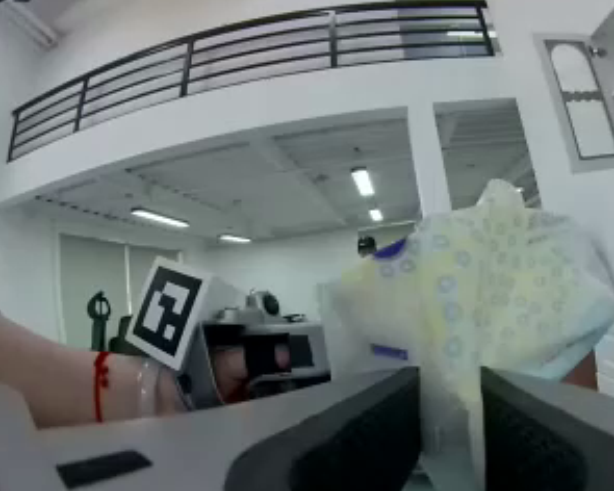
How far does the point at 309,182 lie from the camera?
171.08 inches

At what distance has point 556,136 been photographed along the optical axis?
1.57m

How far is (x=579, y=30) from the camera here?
1.04m

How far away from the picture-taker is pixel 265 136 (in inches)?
114.21

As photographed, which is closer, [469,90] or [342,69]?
[469,90]

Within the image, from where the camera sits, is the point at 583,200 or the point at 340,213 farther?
the point at 340,213

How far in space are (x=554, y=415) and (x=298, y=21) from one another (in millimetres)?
3613

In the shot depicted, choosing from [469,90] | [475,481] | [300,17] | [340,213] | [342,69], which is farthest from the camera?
[340,213]

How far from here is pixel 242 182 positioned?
4283 millimetres

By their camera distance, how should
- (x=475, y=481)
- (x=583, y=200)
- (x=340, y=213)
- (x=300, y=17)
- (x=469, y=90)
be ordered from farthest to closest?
(x=340, y=213) → (x=300, y=17) → (x=469, y=90) → (x=583, y=200) → (x=475, y=481)

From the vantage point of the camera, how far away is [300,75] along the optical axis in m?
2.60

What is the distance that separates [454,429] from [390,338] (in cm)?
4.0

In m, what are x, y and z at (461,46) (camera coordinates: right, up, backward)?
(1.325, 1.944, -2.424)

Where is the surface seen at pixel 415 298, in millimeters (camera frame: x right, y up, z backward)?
(37, -20, -107)

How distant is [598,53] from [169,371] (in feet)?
5.35

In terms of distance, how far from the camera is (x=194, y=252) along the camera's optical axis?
23.960ft

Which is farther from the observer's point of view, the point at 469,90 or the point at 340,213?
the point at 340,213

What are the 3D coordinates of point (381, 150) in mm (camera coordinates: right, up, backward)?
(817, 1103, -3514)

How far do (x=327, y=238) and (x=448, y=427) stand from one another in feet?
21.27

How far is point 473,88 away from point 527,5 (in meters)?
0.81

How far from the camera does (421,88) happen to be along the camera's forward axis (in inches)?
90.15

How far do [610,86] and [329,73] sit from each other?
2199 mm

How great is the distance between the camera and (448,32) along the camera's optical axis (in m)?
2.46
